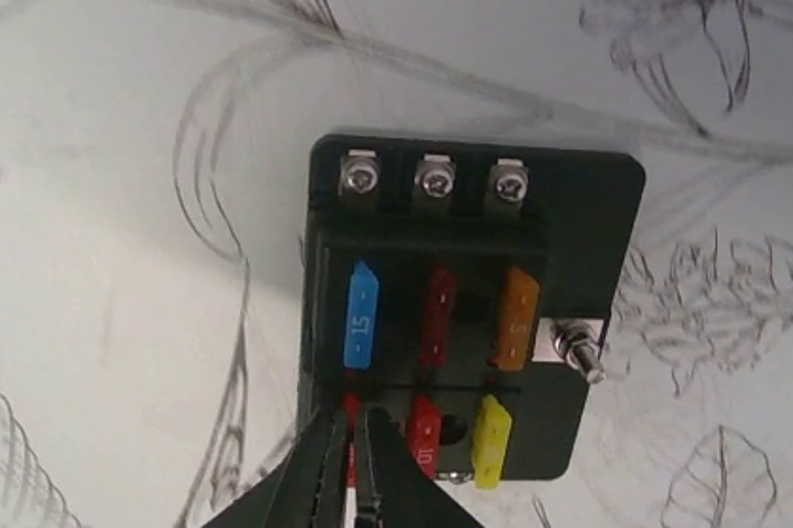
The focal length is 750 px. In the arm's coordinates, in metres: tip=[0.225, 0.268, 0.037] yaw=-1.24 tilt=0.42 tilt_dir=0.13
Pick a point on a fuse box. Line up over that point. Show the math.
Fuse box: pixel (464, 260)
Where the gripper would land: (330, 415)
Gap right in the picture ≈ 0.028 m
Gap up in the picture ≈ 0.029 m
Picture right, in the arm's axes = (cos(yaw), sin(yaw)) = (cos(-1.24), sin(-1.24)) = (0.325, -0.946)
Picture up, in the arm's axes = (-sin(yaw), cos(yaw)) = (0.946, 0.325)
Move = gap right × picture right + gap up × picture up = 0.028 × (0.325, -0.946) + 0.029 × (0.946, 0.325) = (0.037, -0.017) m
Target = tip + move = (0.225, 0.268) + (0.037, -0.017) = (0.262, 0.251) m
Distance to move = √(0.037² + (-0.017)²) = 0.041 m
Lined up before the move (within 0.02 m)? 0.041 ≥ 0.02, so no
